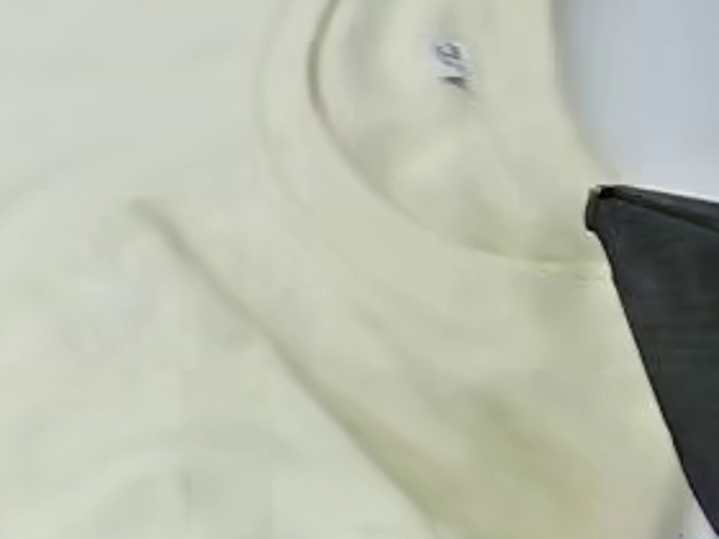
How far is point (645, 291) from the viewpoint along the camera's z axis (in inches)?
3.57

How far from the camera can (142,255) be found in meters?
0.209

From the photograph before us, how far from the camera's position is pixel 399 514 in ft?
0.522

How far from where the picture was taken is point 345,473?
0.545 ft

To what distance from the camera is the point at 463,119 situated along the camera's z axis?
20.6 cm

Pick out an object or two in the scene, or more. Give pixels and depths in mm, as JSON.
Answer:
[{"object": "collar", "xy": [453, 60], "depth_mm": 214}]

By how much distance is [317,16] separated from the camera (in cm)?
22.7

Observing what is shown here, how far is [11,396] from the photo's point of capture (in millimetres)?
196

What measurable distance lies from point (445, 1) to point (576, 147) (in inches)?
2.46

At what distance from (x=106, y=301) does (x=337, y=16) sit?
0.354 ft

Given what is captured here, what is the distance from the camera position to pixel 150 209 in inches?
8.50

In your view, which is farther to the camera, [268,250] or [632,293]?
[268,250]

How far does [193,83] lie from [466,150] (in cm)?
9.0

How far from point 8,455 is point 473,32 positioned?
165 millimetres

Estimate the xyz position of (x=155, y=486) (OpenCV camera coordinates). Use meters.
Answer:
(-0.046, 0.048, 0.175)

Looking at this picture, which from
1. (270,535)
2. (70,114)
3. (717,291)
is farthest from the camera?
(70,114)

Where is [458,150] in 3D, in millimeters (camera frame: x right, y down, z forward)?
(25, -31, 203)

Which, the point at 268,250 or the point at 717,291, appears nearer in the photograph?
the point at 717,291
